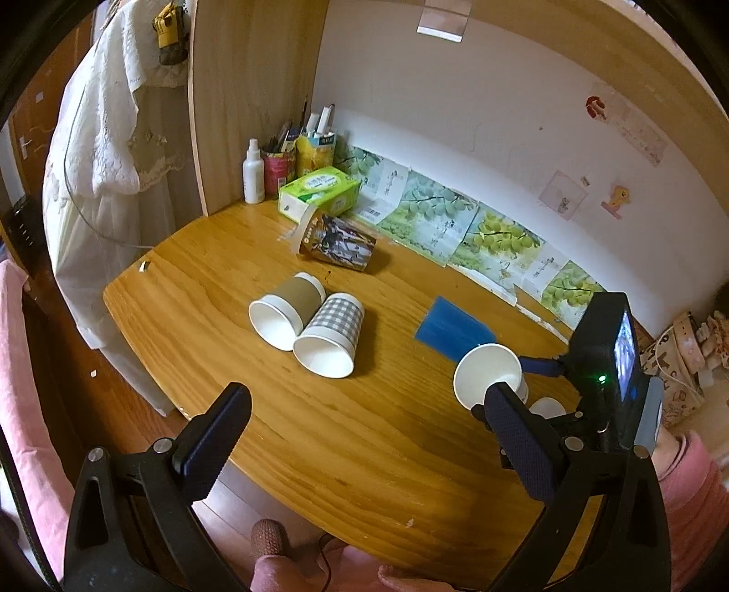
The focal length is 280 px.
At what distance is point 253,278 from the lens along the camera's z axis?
394 mm

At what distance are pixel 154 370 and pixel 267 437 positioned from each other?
0.173m

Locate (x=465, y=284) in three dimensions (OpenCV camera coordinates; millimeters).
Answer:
(176, -36, 470)

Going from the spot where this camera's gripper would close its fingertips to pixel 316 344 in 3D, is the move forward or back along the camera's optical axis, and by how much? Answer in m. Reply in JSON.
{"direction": "forward", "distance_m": 0.178}

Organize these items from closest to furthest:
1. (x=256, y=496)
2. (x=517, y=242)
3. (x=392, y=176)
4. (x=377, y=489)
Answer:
(x=377, y=489) < (x=517, y=242) < (x=392, y=176) < (x=256, y=496)

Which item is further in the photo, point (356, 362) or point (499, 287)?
point (499, 287)

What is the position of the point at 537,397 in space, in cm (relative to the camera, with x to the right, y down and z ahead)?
(26.5, 14.2, 35.6)

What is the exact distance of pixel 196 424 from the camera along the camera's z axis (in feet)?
0.241

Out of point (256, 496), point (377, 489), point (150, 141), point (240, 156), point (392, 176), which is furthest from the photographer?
point (256, 496)

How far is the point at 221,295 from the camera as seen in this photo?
364 millimetres

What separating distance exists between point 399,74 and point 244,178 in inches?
13.90

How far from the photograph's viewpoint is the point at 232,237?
43.8 cm

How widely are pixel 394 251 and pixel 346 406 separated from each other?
28.7cm

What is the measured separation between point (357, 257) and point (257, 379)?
0.712 ft

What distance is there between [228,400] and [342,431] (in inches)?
8.96

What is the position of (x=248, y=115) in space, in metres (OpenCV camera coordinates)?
(-0.212, -0.342, 0.387)

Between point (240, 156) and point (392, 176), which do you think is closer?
point (240, 156)

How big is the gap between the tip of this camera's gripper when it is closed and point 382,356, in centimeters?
22.9

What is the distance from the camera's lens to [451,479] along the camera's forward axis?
0.269 metres

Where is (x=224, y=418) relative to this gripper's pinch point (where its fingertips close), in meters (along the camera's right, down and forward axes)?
(-0.048, 0.004, -0.048)

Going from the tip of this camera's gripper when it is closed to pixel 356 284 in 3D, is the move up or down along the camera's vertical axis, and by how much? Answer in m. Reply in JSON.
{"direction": "up", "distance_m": 0.066}

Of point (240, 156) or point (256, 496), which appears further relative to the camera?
point (256, 496)

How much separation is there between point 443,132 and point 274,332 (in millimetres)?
437

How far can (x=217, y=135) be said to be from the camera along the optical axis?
1.195 ft

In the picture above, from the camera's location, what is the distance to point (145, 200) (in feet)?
1.271

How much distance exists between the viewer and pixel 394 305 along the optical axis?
1.348ft

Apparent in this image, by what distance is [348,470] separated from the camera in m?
0.261
